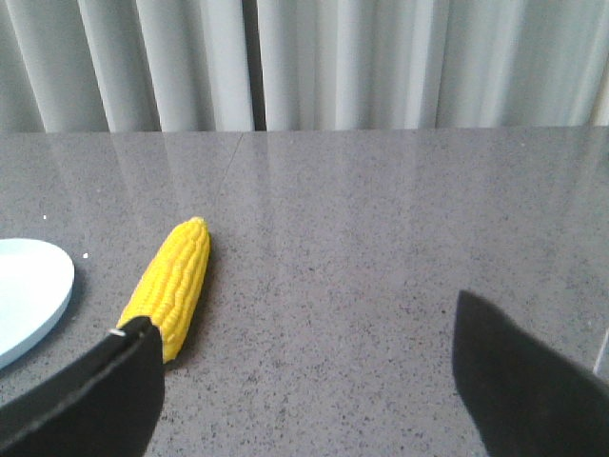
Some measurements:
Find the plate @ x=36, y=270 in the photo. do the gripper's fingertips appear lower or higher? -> In the photo, the gripper's fingertips appear lower than the plate @ x=36, y=270.
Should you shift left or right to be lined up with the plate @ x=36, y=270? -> Left, as far as I can tell.
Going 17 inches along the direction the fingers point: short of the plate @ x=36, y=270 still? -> Nope.
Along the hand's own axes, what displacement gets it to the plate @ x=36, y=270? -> You'd move 10.1 inches left, 5.3 inches down and 11.9 inches forward.
